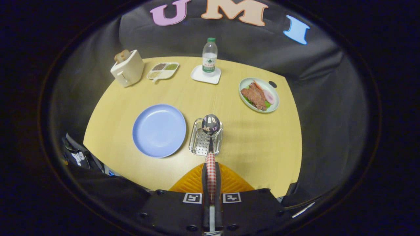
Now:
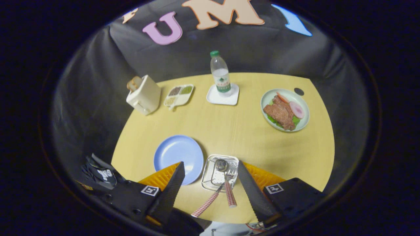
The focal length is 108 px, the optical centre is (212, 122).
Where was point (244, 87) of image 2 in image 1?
[225, 71]
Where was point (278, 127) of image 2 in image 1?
[252, 106]
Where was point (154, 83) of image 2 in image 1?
[140, 58]
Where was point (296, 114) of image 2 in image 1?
[268, 100]
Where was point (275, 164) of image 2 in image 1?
[248, 136]
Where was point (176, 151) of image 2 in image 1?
[158, 119]
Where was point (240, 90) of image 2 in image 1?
[222, 74]
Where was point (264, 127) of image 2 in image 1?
[239, 105]
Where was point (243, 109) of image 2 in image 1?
[222, 88]
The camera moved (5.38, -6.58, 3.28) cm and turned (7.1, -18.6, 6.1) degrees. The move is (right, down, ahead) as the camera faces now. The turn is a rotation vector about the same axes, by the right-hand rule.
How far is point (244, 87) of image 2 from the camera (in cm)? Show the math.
Same point in image 1: (225, 71)
Lens distortion: too large to triangulate
Estimated depth ≈ 44.8 cm
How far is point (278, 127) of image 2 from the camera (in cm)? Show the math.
Same point in image 1: (252, 106)
Lens distortion: too large to triangulate
Estimated depth ≈ 28.7 cm
